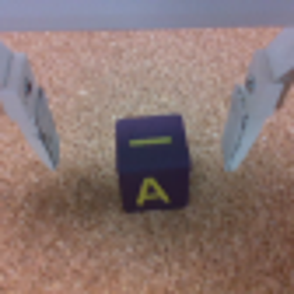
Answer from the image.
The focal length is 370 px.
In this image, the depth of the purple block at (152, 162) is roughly 16.8 cm.
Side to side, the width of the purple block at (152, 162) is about 3.2 cm.
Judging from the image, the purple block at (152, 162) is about 4.6 cm long.
